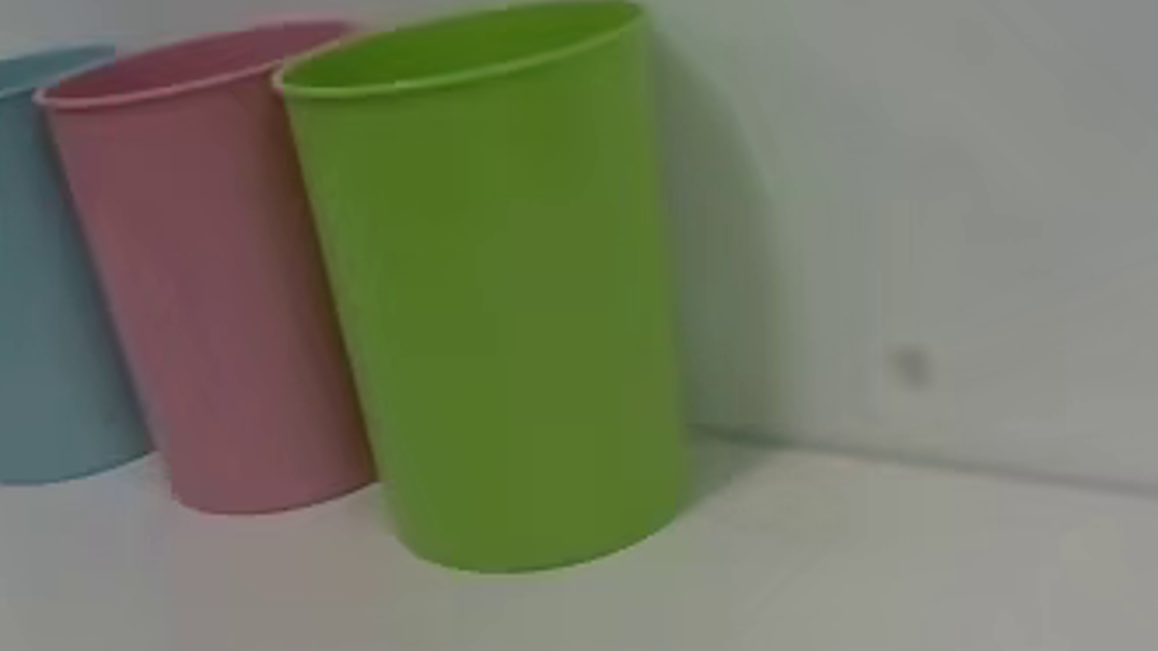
What's the end-to-end length of the green bin? Answer: around 24.7 cm
Please tell me the depth of the green bin as seen from the camera. Answer: around 52.5 cm
I need the width of the green bin. Answer: around 13.5 cm
